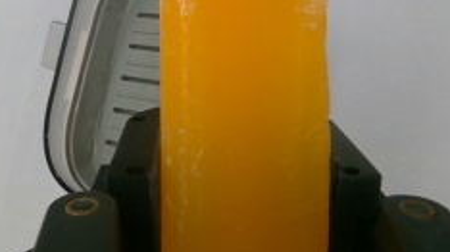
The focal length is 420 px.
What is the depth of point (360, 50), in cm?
21.9
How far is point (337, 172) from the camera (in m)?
0.084
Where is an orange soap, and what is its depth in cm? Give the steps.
Pixel: (245, 79)
Endpoints: (161, 154), (328, 153)
Apparent size = √((328 − 161)² + (154 − 153)²) = 167 px
True size ≈ 3.2 cm
Depth = focal length × true size / apparent size = 420 × 3.2 / 167 = 8.0 cm
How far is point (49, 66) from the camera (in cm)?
17.0
